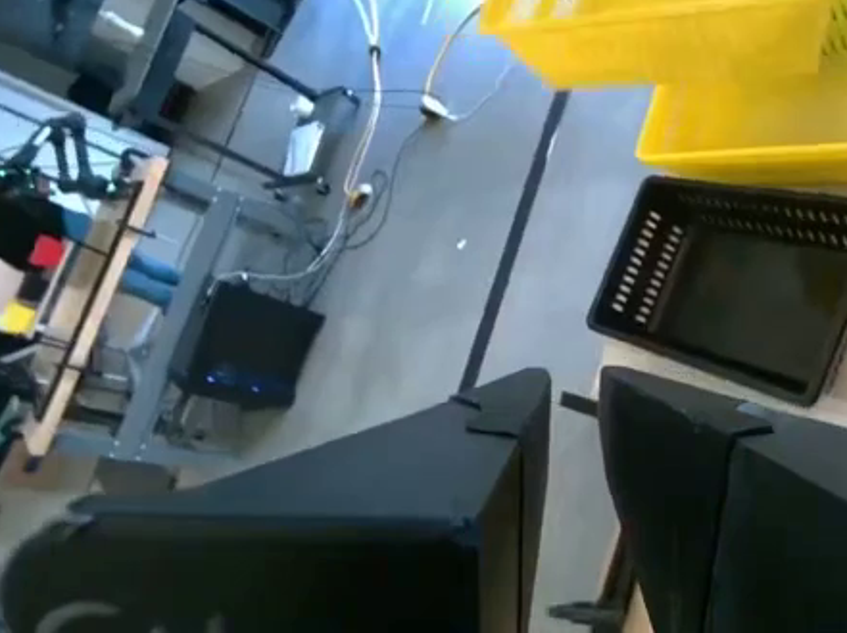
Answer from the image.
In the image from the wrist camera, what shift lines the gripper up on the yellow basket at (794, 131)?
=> 17.9 centimetres to the right, 1.5 centimetres up
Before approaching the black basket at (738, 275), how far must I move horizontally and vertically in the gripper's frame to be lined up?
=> 13.9 centimetres to the right, 7.7 centimetres down
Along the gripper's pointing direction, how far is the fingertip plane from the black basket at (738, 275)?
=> 30.2 centimetres
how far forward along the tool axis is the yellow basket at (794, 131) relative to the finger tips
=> 33.9 centimetres
